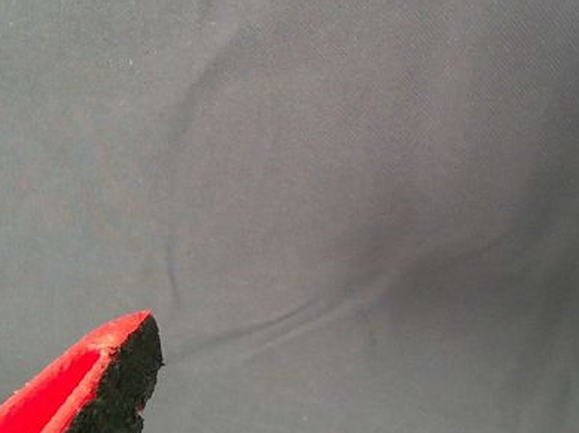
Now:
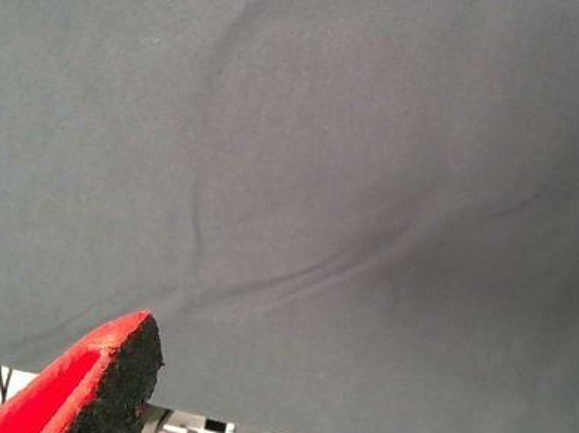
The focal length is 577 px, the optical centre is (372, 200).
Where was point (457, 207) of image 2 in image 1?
[428, 250]
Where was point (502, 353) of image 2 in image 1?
[482, 389]
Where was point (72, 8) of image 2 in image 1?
[37, 75]
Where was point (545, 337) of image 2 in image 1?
[524, 371]
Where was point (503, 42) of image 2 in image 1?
[462, 89]
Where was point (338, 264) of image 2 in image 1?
[314, 309]
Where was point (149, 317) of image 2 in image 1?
on the gripper
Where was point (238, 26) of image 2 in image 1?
[201, 85]
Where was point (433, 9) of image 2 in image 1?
[391, 60]
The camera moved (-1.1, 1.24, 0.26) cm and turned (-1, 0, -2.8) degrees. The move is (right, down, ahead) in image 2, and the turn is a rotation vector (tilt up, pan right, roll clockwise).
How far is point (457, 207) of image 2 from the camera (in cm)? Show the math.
Same point in image 1: (428, 250)
Lens distortion: small
With the camera's turn undone = (428, 250) rotated by (1, 0, 2.8) degrees = (426, 243)
Disparity in y = 243 − 207 = 36 px
Pixels from centre = 243 − 200 = 43 px
Depth = (focal length × move down − pixels from centre × move ahead) / disparity = (577 × 1.24 − 43 × 0.26) / 36 = (715.48 − 11.18) / 36 = 704.3 / 36 = 19.6 cm
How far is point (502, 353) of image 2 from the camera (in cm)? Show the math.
Same point in image 1: (482, 389)
Lens distortion: small
With the camera's turn undone = (482, 389) rotated by (1, 0, 2.8) degrees = (472, 383)
Disparity in x = 472 − 502 = -30 px
Pixels from centre = 472 − 372 = 100 px
Depth = (focal length × move right − pixels from centre × move ahead) / disparity = (577 × (-1.1) − 100 × 0.26) / (-30) = (-634.7 − 26) / (-30) = -660.7 / (-30) = 22.0 cm
